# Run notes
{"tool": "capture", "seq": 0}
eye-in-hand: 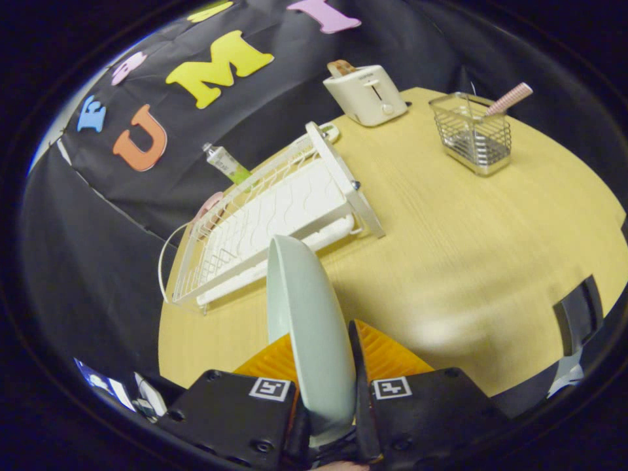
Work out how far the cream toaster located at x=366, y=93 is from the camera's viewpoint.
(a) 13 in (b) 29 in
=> (a) 13 in
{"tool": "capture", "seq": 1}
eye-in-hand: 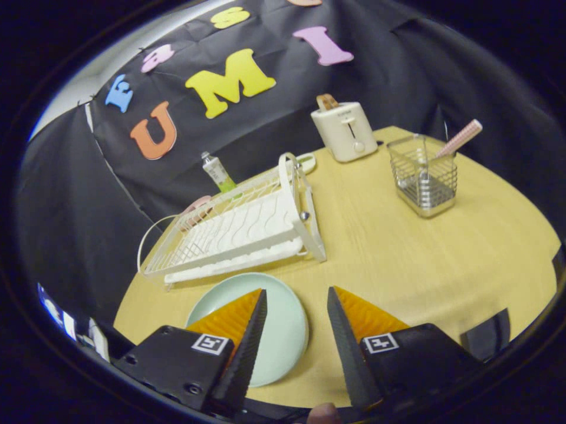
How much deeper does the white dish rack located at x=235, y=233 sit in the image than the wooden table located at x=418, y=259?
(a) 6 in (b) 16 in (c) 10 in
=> (c) 10 in
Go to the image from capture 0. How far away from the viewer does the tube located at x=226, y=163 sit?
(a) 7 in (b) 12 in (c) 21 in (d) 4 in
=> (c) 21 in
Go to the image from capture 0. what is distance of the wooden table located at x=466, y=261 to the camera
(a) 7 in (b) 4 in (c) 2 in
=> (a) 7 in
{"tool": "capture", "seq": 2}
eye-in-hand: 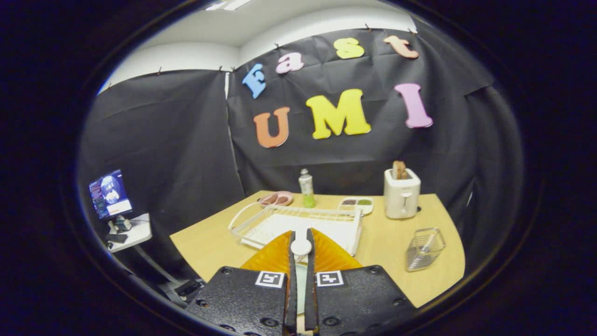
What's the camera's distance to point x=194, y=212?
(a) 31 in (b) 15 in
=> (a) 31 in
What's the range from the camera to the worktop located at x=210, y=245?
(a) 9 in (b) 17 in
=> (b) 17 in
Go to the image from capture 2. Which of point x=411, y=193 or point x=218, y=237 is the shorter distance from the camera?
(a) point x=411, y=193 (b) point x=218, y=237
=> (a) point x=411, y=193
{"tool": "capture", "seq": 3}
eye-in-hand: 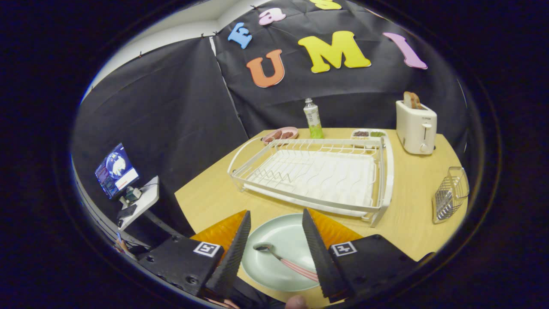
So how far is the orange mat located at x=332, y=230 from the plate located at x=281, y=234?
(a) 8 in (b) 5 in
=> (a) 8 in
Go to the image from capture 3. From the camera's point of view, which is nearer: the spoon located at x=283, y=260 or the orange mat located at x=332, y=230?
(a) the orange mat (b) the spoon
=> (a) the orange mat
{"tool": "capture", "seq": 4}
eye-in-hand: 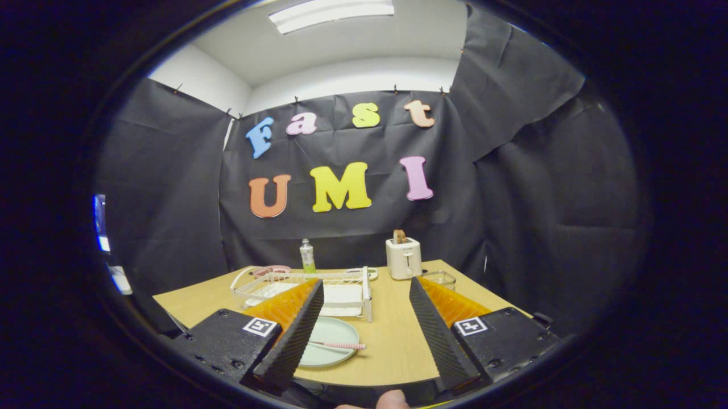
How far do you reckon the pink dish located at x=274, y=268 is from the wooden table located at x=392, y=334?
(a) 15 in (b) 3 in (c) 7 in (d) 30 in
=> (d) 30 in
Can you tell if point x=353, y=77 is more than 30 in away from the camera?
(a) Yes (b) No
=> (a) Yes
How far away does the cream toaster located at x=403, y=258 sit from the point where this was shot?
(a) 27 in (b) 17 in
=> (a) 27 in
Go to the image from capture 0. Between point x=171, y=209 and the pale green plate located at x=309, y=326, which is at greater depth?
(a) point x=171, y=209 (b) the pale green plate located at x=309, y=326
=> (a) point x=171, y=209
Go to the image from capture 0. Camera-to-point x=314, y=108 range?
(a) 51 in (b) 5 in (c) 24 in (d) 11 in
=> (c) 24 in
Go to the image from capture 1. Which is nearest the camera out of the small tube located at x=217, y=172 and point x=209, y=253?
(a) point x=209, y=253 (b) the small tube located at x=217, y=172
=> (a) point x=209, y=253
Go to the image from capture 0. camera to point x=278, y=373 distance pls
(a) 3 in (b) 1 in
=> (a) 3 in
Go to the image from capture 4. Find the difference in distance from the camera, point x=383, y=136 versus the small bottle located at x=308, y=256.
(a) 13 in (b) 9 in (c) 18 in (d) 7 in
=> (a) 13 in
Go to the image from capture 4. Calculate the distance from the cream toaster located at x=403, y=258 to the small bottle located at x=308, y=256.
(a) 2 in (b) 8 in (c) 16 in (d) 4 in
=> (c) 16 in
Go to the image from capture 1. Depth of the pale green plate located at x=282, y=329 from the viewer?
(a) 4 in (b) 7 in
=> (b) 7 in
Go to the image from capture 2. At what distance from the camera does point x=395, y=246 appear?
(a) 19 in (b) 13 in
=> (b) 13 in
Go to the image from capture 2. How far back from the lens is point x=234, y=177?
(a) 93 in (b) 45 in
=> (b) 45 in
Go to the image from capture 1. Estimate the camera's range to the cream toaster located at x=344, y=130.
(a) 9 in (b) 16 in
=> (b) 16 in
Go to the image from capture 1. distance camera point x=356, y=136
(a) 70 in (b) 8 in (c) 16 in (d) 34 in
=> (c) 16 in
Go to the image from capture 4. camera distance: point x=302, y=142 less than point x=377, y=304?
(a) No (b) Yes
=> (a) No
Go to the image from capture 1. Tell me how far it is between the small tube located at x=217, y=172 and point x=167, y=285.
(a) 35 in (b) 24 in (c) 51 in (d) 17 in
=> (d) 17 in
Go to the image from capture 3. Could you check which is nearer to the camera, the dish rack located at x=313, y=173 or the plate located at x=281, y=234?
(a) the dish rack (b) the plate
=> (b) the plate
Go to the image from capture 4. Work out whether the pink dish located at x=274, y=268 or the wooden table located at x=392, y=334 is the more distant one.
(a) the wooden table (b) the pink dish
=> (b) the pink dish
